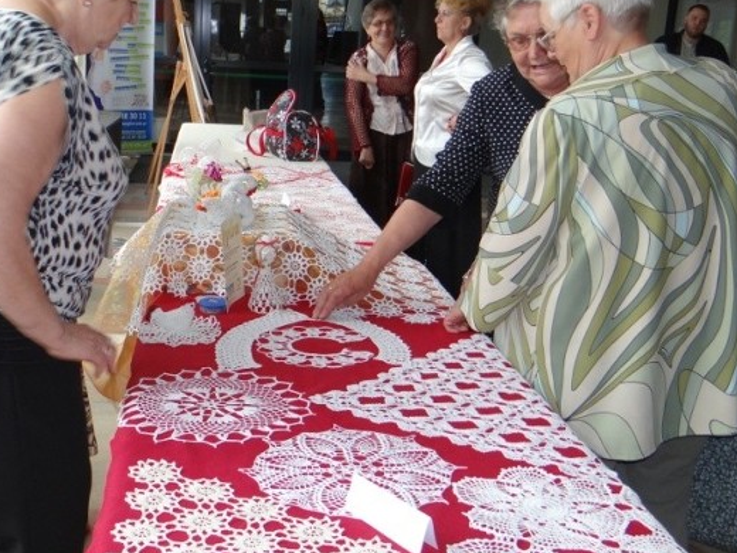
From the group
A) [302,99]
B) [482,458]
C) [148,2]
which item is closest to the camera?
[482,458]

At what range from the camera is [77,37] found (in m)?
1.37

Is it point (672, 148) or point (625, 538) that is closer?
point (625, 538)

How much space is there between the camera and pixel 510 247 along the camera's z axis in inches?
55.2

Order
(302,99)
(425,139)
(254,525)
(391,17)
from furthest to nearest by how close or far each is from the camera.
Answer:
(302,99)
(391,17)
(425,139)
(254,525)

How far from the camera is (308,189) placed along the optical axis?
321 centimetres

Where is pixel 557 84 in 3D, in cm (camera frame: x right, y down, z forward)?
(44, -45, 214)

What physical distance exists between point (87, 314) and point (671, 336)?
2661 mm

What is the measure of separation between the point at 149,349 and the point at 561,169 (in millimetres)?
781

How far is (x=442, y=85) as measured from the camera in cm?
351

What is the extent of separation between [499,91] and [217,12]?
704 centimetres

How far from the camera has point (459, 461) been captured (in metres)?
1.26

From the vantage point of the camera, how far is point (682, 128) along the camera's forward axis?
141 cm

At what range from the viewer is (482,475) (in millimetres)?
1225

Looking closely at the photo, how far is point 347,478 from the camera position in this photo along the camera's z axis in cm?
119

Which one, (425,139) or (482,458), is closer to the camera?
(482,458)

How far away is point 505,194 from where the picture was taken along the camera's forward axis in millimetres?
1422

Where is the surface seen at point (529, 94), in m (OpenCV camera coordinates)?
(0.39, -0.45, 2.26)

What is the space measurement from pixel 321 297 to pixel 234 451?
2.17 ft

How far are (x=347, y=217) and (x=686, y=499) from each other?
4.77ft

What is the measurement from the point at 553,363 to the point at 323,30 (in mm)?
8023

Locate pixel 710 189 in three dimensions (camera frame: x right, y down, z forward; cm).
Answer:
(52, -13, 142)

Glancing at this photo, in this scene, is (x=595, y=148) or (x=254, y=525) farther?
(x=595, y=148)
